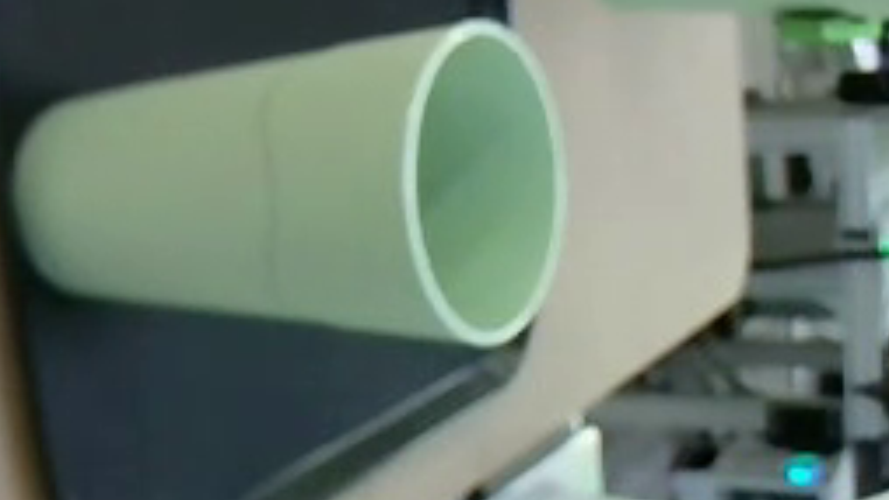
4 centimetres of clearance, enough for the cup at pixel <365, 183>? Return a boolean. false
